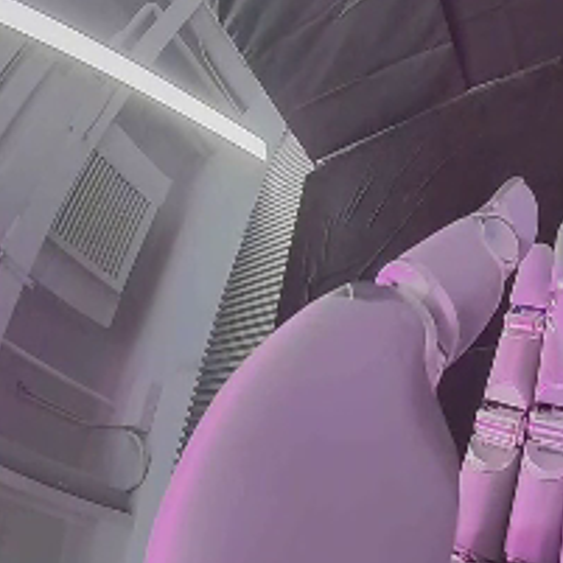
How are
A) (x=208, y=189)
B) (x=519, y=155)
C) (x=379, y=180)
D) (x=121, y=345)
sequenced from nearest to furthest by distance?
(x=519, y=155) → (x=379, y=180) → (x=121, y=345) → (x=208, y=189)

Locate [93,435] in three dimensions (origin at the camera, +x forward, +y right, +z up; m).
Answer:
(1.609, -0.862, -0.497)

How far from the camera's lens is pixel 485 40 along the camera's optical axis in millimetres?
1014

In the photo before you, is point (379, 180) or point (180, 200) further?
point (180, 200)

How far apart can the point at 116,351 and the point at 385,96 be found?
1.466 meters

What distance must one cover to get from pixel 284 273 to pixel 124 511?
1.034 meters

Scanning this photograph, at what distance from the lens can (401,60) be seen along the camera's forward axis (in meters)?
1.191

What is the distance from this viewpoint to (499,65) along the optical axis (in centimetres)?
104.6

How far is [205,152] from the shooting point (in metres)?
2.387

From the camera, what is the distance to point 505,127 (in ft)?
3.141

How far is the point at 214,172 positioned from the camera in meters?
2.324

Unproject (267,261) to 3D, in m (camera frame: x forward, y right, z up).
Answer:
(1.696, -0.062, 0.068)

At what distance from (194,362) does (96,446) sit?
0.537 meters

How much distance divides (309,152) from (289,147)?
493mm

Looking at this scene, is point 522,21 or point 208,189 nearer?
point 522,21

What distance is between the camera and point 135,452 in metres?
1.594

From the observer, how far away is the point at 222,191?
2270mm

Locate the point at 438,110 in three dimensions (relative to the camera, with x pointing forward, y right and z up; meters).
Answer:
(1.247, 0.526, 0.508)

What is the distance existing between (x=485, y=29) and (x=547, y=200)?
0.552 metres

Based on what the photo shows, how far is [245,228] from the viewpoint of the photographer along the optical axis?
2.054 meters

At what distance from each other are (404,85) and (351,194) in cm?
37.4

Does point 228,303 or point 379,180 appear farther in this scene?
point 228,303

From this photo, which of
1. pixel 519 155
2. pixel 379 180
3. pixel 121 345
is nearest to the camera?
pixel 519 155
